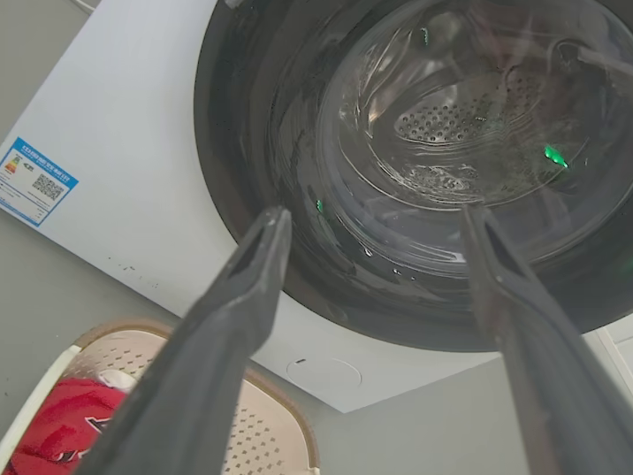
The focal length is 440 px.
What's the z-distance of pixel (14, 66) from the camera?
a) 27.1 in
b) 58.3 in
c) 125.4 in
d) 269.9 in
a)
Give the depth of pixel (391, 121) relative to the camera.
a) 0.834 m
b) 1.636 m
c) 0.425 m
c)
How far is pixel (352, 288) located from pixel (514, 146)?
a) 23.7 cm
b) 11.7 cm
a)
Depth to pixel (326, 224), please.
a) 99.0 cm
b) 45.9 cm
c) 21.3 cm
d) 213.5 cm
b)
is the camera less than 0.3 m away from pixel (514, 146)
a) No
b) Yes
a)
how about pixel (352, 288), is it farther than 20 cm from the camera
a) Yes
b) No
a)
